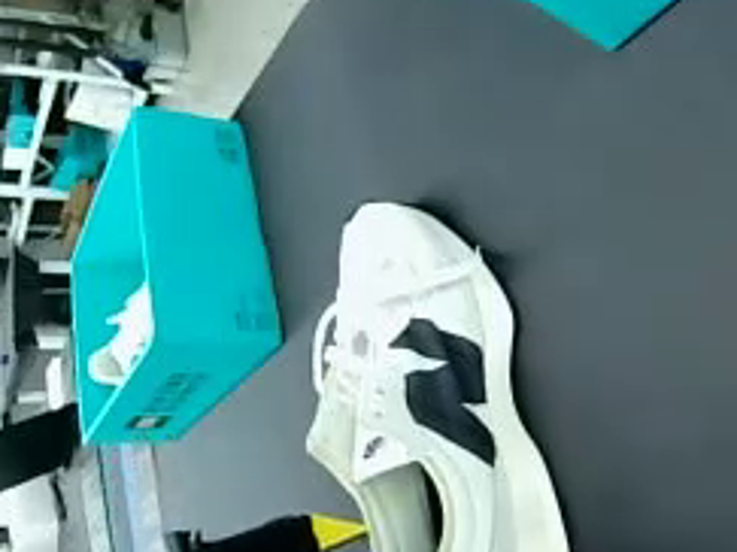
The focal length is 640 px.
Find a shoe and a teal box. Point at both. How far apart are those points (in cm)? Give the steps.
Shoe: pixel (423, 435), depth ≈ 35.2 cm
Teal box: pixel (174, 219), depth ≈ 64.0 cm
Gap in the image plane ≈ 27.8 cm
Depth gap = 64.0 − 35.2 = 28.8 cm
Straight-line distance = √(gap in the image plane² + depth gap²) = √(27.8² + 28.8²) = 40.0 cm
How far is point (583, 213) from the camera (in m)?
0.350
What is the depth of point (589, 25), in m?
0.297
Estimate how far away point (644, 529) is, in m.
0.311
